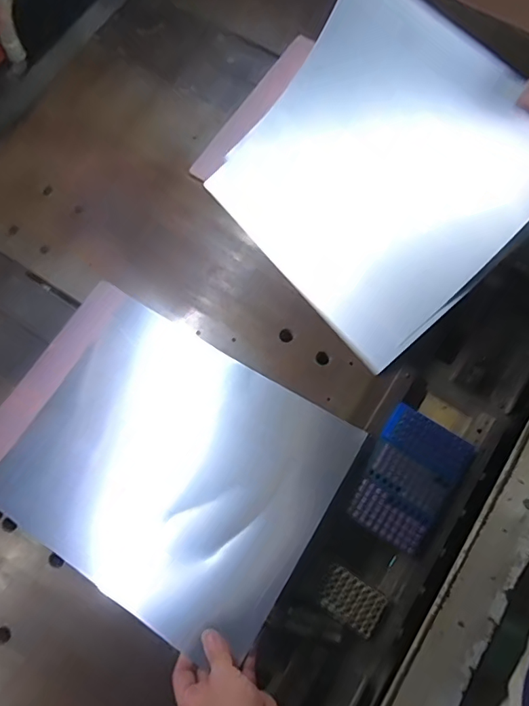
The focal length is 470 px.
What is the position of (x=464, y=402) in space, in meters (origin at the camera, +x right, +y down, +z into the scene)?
(0.286, 0.071, 0.659)

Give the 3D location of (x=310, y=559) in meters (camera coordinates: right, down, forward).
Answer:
(0.062, 0.274, 0.616)

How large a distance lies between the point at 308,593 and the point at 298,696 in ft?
0.38

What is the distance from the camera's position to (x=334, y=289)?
0.70m

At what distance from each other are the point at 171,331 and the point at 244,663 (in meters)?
0.43

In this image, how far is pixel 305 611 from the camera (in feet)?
1.97

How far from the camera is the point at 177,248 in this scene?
0.74 meters

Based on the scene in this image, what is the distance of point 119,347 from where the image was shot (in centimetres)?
70.0

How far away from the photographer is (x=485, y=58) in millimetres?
547

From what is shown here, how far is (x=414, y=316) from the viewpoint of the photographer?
0.66m

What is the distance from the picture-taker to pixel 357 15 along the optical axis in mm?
640

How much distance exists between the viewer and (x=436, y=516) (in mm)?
587

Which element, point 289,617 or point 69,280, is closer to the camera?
point 289,617

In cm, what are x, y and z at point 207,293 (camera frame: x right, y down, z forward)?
(-8.3, -8.8, 71.4)

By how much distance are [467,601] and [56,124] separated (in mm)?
893

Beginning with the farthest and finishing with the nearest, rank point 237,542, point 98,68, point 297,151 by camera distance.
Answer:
point 98,68 → point 297,151 → point 237,542

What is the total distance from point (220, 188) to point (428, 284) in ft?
1.15

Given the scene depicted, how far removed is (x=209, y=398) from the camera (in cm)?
65.7

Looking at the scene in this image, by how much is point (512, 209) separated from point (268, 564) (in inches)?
20.78

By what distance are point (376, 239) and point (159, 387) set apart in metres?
0.38

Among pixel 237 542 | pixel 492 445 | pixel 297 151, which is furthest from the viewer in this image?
pixel 297 151

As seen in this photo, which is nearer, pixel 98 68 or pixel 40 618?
pixel 40 618
